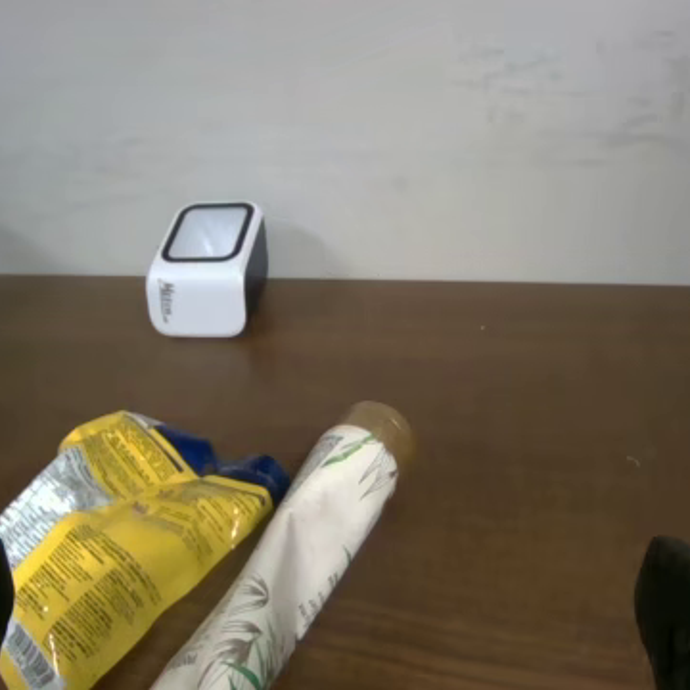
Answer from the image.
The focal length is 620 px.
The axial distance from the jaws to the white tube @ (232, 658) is 3.2 inches.
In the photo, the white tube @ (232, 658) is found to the left of the gripper.
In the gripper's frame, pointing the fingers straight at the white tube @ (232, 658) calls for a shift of 1.1 inches left and 4.7 inches down.
